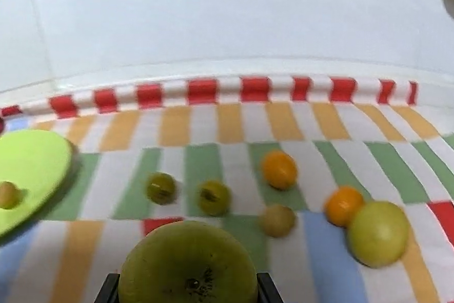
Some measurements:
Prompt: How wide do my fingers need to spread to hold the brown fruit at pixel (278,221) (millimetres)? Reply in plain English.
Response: Best guess: 27 mm.

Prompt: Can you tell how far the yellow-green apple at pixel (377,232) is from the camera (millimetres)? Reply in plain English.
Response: I'd estimate 191 mm.

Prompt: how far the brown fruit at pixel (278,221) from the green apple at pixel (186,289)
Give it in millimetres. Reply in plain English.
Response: Around 158 mm, point to point.

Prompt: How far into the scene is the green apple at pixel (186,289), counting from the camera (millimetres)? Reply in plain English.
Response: Maybe 92 mm.

